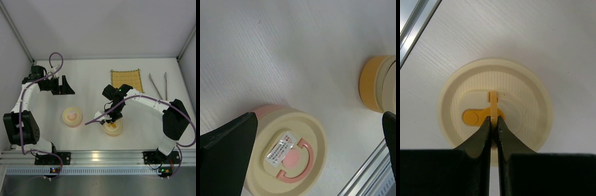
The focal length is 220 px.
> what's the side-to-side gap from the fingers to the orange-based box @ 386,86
11.6 cm right, approximately.
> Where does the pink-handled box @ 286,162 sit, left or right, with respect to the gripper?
Easy: left.
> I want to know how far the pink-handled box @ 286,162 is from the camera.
25.8 cm.
